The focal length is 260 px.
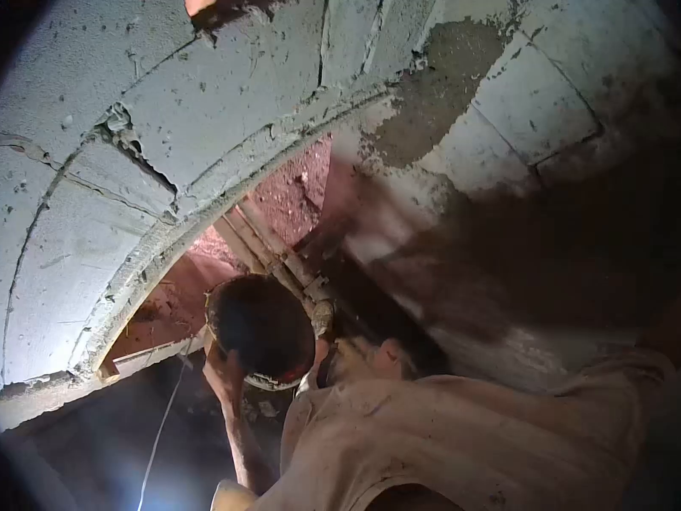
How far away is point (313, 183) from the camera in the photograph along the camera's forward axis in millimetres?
2930

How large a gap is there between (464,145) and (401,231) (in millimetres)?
645

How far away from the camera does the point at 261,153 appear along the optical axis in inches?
15.89

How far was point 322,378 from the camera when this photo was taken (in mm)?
497

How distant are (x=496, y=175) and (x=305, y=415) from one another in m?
0.636

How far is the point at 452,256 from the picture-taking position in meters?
0.930

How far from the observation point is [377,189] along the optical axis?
0.995 meters

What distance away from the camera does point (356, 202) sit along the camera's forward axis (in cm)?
128.8

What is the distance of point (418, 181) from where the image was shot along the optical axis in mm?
745

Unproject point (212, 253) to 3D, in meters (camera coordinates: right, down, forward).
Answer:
(-1.439, -0.027, 2.689)

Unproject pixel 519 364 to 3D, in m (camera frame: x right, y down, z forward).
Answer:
(0.959, 0.596, 1.086)

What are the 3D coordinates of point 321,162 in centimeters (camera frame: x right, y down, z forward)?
(-23.0, -107.8, 292.8)

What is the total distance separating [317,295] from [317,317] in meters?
0.117

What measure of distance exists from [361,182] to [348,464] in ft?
3.366

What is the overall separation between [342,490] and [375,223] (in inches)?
47.24

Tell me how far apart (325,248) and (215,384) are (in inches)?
54.36

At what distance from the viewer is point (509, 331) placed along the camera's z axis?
3.114 ft

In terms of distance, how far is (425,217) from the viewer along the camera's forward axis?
0.862m
